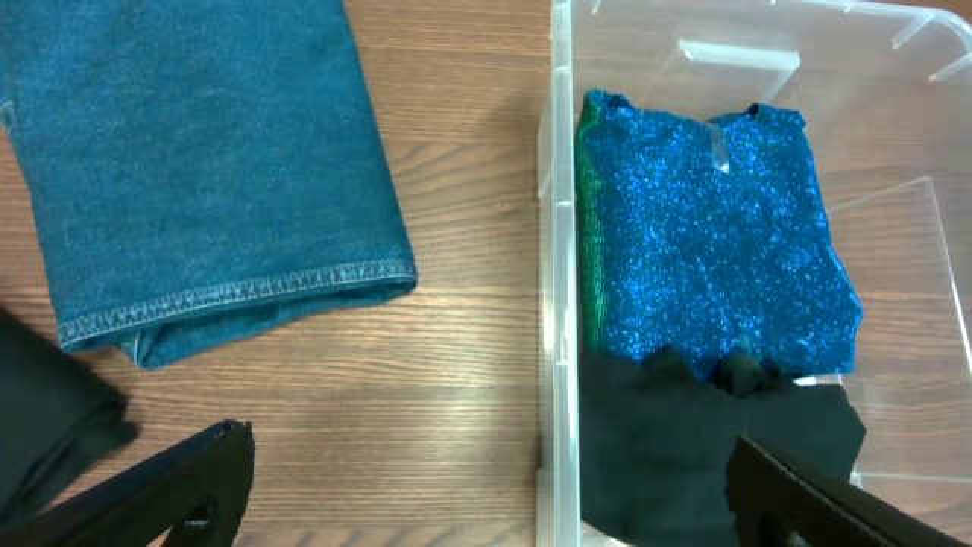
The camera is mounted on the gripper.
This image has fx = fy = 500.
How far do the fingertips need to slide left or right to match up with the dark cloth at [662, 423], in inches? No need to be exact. right: 4
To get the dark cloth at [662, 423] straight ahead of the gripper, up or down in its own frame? down
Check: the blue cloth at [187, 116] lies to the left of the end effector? yes
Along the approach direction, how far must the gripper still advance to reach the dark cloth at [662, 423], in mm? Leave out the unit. 171
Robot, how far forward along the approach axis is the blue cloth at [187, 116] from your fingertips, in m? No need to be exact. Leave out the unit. 0.26
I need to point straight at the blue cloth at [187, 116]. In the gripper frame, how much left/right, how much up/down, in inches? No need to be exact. left: 8, then up: 1
